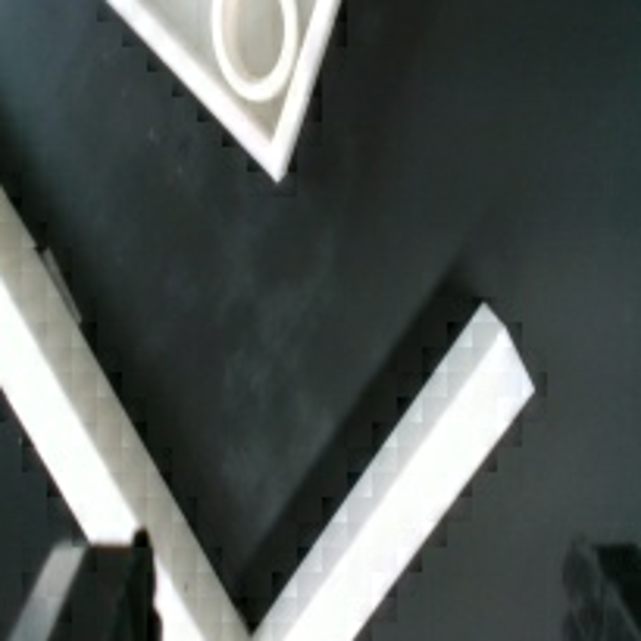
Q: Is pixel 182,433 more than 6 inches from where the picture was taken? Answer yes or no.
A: yes
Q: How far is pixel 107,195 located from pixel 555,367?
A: The actual distance between pixel 107,195 and pixel 555,367 is close to 21.5 centimeters.
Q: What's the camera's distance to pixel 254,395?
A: From where the picture was taken, pixel 254,395 is about 24.0 centimeters away.
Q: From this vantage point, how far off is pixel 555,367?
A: The camera sees pixel 555,367 at a depth of 23.5 centimeters.
